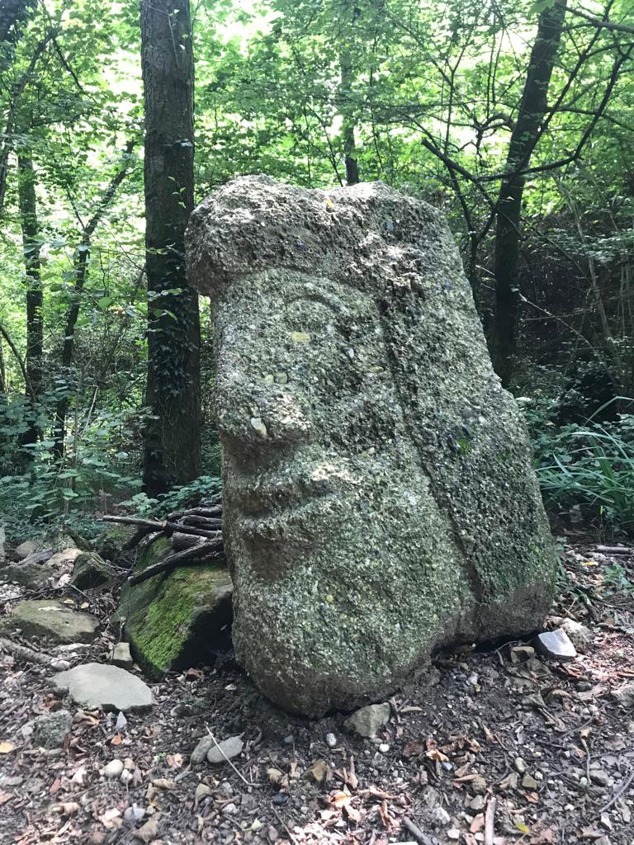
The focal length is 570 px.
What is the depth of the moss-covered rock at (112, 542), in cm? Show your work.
Endpoints: (97, 534), (134, 534)
Actual size ≈ 24.5 cm
Size in pixels = 134 - 97 = 37 px
Distance from the camera = focal length · actual size / size in pixels = 570 · 24.5 / 37 = 377.4 cm
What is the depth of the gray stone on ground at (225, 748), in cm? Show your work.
Endpoints: (207, 760), (243, 742)
Actual size ≈ 13.6 cm
Size in pixels = √((243 - 207)² + (760 - 742)²) = 40 px
Distance from the camera = focal length · actual size / size in pixels = 570 · 13.6 / 40 = 193.8 cm
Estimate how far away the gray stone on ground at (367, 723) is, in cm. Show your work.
Endpoints: (353, 734), (389, 703)
Actual size ≈ 16.5 cm
Size in pixels = √((389 - 353)² + (734 - 703)²) = 48 px
Distance from the camera = focal length · actual size / size in pixels = 570 · 16.5 / 48 = 195.9 cm
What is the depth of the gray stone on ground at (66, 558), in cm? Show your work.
Endpoints: (47, 565), (81, 550)
Actual size ≈ 23.5 cm
Size in pixels = √((81 - 47)² + (565 - 550)²) = 37 px
Distance from the camera = focal length · actual size / size in pixels = 570 · 23.5 / 37 = 362.0 cm
